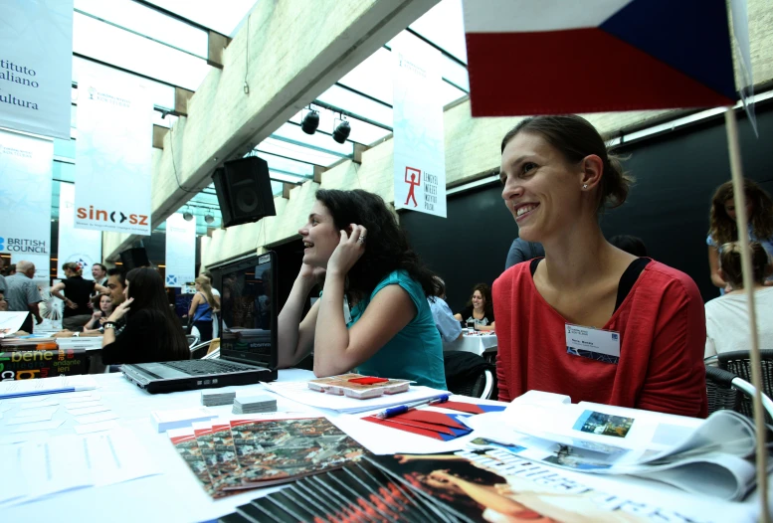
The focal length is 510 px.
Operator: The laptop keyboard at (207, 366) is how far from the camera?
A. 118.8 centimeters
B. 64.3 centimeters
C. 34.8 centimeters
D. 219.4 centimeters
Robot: A
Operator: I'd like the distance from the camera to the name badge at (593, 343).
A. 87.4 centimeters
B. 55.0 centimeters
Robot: A
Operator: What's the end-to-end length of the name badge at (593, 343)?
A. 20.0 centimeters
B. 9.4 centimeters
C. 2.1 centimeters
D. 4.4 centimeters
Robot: B
